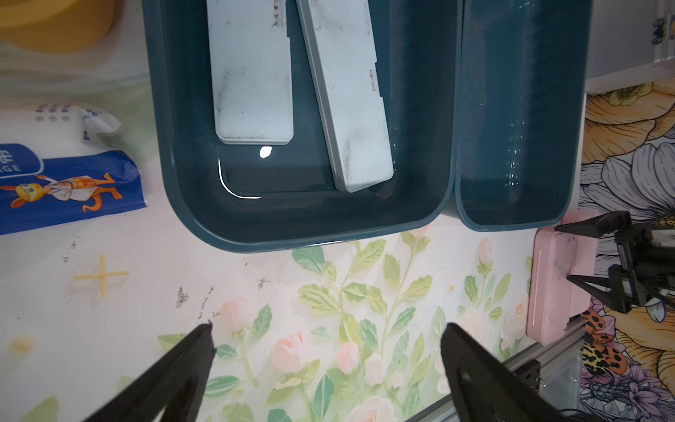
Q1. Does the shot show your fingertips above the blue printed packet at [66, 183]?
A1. No.

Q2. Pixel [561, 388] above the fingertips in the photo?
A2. No.

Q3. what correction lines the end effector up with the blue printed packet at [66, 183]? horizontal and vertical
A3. Left: 17.7 cm, up: 2.8 cm.

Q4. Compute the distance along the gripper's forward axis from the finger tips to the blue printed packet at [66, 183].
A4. 8.5 cm.

